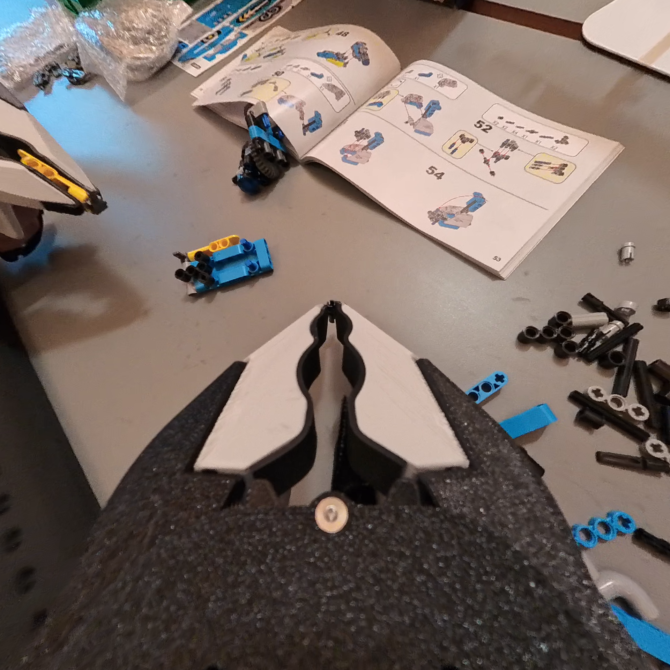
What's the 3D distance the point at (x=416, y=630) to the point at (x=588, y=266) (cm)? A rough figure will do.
Approximately 20 cm
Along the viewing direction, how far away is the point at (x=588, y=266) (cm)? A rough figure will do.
Approximately 16 cm
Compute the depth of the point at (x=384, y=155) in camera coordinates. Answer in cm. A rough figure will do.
Approximately 21 cm
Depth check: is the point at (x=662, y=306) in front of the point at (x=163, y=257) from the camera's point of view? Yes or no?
Yes
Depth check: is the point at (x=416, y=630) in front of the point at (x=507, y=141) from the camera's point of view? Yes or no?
Yes
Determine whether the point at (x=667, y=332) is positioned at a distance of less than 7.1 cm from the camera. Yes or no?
No
